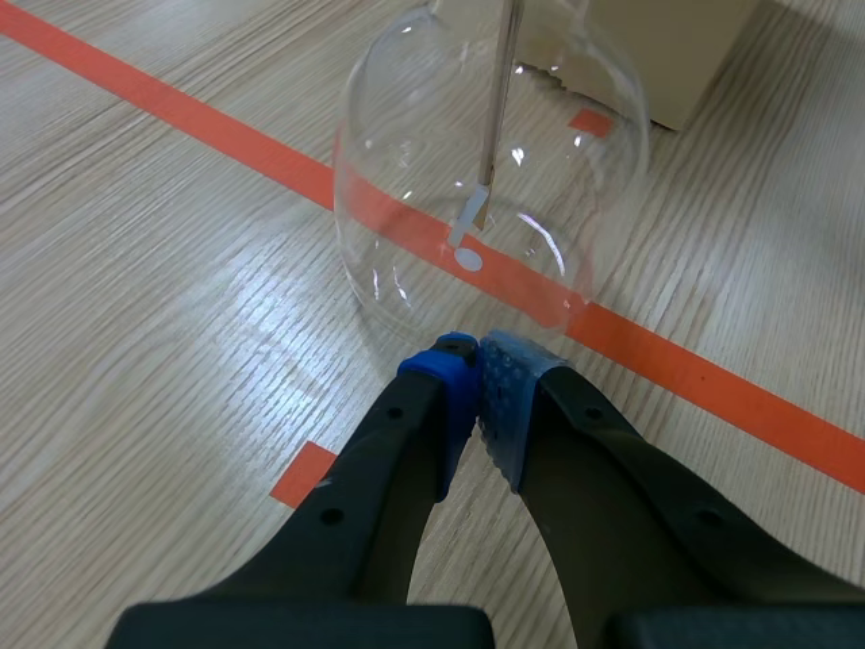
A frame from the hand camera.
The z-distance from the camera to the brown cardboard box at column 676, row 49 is 23.1 centimeters.
